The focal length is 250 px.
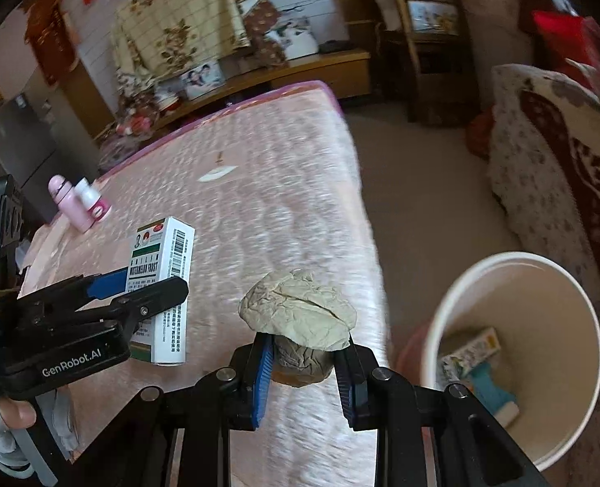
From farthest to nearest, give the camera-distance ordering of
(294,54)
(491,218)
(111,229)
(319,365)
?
(294,54), (491,218), (111,229), (319,365)

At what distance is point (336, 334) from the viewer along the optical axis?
0.301ft

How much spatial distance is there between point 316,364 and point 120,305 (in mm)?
102

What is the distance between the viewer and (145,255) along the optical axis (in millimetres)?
157

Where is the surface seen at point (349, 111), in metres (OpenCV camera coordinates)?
(0.307, -0.832, 1.425)

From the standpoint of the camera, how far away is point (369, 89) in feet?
3.90

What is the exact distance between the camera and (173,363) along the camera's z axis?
0.14m

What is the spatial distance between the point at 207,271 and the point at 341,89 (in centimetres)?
133.6

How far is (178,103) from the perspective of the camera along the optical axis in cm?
129.4

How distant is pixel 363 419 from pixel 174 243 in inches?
6.01

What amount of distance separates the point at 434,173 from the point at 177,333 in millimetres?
1027

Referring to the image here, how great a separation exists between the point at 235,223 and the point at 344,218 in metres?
0.12

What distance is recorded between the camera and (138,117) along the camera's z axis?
1220mm

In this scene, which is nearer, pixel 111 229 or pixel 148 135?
pixel 111 229

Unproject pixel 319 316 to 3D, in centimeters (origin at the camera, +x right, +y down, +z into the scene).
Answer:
(0.7, 2.8, 9.5)

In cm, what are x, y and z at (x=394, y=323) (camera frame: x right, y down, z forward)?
(24.4, 20.3, 60.2)

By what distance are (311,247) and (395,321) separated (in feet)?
1.61

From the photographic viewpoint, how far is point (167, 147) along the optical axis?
59.5cm

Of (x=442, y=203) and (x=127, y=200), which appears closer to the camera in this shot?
(x=127, y=200)

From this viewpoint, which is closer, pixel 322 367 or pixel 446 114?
pixel 322 367

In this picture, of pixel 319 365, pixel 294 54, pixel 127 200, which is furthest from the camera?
pixel 294 54

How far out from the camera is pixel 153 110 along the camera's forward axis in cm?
123.6

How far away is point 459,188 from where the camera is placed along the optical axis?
0.80 meters
